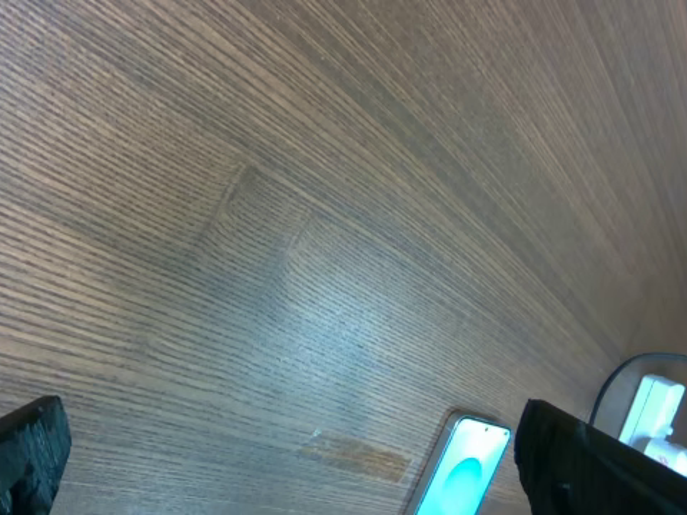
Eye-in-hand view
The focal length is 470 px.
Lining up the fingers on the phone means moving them 10.9 cm to the right and 17.0 cm down.
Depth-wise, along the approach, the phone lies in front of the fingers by 14.2 cm.
